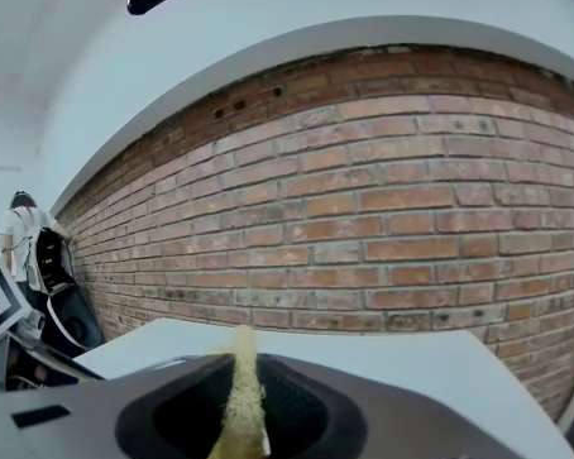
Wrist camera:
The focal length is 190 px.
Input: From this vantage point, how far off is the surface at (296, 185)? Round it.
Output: 49 centimetres
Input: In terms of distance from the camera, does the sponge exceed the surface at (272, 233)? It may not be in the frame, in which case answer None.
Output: Nope
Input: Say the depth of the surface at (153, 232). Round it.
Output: 62 centimetres
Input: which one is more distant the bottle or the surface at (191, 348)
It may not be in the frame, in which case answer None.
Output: None
